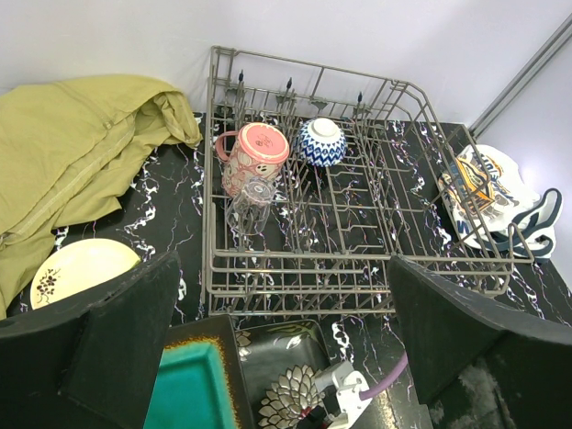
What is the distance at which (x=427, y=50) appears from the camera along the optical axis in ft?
2.555

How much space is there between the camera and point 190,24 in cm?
62.6

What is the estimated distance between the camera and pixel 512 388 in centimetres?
6.8

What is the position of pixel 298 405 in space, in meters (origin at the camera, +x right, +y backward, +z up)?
(0.019, -0.512, -0.276)

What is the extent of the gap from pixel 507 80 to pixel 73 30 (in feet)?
3.220

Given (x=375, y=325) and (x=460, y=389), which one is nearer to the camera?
(x=460, y=389)

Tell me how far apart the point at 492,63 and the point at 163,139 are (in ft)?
2.584

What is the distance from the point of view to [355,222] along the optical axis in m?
0.732

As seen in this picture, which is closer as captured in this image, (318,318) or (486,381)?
(486,381)

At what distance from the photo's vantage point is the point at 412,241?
0.742 m

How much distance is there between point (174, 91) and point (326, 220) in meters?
0.398

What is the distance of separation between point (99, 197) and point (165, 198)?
11.0cm

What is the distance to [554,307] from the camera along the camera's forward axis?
736mm

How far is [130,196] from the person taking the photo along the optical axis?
25.27 inches

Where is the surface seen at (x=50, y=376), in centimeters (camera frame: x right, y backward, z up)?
(-4.5, -6.8, -3.1)

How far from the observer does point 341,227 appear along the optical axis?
0.716 metres

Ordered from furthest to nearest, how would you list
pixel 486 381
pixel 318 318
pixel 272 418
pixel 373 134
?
pixel 373 134 > pixel 318 318 > pixel 272 418 > pixel 486 381

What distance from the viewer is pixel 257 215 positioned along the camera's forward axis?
526 mm

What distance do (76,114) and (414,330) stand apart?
67.9cm

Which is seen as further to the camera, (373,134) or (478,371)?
(373,134)

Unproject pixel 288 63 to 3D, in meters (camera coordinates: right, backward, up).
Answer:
(0.006, -0.728, 0.307)

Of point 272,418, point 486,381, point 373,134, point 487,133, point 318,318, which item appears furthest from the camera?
point 487,133

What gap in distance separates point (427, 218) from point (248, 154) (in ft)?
1.482
